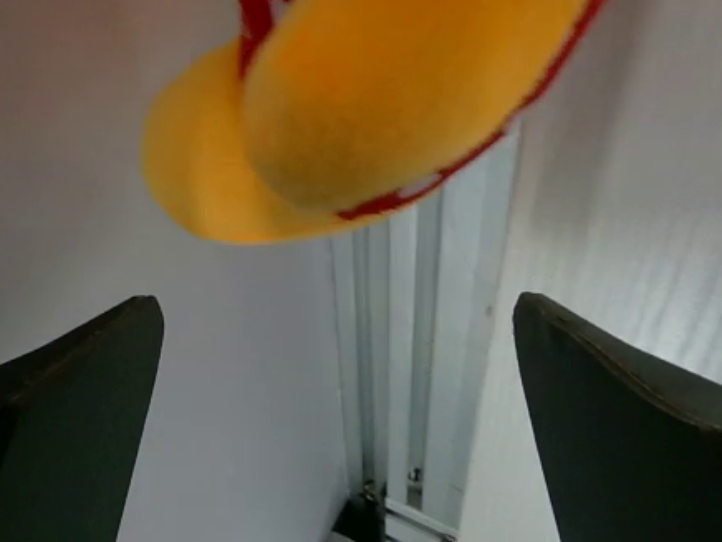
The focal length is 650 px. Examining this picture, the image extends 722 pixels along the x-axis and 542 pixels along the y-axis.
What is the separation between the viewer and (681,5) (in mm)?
116

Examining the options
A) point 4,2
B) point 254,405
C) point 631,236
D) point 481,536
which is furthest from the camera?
point 481,536

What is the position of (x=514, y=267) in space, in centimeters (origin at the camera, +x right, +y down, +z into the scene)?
(4.0, -0.1, 17.4)

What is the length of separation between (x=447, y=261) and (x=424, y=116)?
13.9 cm

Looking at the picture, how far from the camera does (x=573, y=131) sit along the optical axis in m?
0.142

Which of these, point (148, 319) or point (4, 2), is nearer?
point (4, 2)

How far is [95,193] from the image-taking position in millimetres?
140

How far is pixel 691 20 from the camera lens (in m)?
0.117

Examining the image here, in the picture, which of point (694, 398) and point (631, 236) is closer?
point (694, 398)

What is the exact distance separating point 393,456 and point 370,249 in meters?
0.124

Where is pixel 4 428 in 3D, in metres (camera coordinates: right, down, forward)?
(-0.045, 0.020, 0.081)

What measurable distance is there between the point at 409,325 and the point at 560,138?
111 mm

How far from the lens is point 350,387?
302 mm

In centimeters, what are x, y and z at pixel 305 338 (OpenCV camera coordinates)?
(-2.3, 2.7, 26.2)

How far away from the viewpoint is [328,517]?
379 millimetres

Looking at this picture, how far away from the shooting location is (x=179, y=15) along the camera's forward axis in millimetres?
143

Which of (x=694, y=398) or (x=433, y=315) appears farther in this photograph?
(x=433, y=315)

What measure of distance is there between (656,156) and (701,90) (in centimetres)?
1.7

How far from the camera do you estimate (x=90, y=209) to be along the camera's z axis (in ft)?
0.462

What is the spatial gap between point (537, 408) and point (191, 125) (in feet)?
0.290

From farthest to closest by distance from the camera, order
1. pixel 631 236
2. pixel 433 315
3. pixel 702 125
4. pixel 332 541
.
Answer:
pixel 332 541
pixel 433 315
pixel 631 236
pixel 702 125

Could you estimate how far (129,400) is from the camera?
12.7 cm

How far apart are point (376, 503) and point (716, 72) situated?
0.936ft
